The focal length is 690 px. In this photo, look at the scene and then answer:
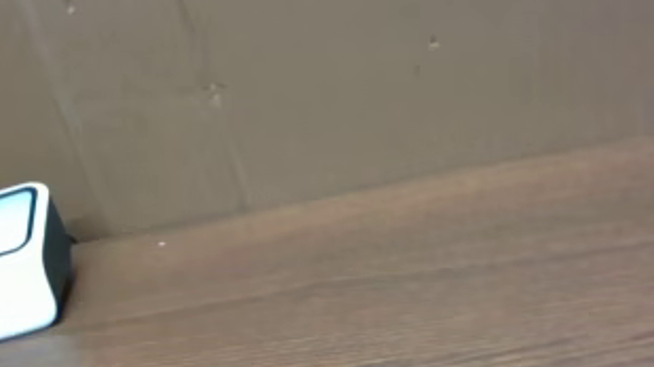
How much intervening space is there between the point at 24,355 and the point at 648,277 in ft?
1.44

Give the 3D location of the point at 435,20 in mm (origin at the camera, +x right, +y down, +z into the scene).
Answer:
(86, -132, 583)

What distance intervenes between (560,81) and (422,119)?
113 millimetres

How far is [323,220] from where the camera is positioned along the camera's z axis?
601 mm

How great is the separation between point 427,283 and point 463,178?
0.17 m

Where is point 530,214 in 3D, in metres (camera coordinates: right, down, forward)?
(0.150, 0.024, 0.531)

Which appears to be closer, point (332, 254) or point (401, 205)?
point (332, 254)

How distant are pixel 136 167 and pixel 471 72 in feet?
1.05

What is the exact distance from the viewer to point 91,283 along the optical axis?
59.6 cm

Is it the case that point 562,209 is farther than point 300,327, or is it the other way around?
point 562,209

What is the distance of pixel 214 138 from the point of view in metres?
0.64

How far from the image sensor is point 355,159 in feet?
2.09

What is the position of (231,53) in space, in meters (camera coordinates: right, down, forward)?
(-0.085, -0.113, 0.604)

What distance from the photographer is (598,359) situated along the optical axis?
36.9 centimetres

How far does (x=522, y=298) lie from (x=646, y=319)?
70 mm

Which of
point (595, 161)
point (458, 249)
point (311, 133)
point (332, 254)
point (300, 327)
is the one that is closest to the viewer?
point (300, 327)

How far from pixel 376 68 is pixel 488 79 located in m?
0.09

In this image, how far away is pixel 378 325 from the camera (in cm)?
43.9

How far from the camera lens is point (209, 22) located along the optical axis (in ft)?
1.95

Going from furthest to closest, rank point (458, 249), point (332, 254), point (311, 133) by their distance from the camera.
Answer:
point (311, 133), point (332, 254), point (458, 249)

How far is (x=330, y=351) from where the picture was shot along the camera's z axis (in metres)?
0.43

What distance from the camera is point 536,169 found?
23.53 inches

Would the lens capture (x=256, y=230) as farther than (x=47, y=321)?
Yes
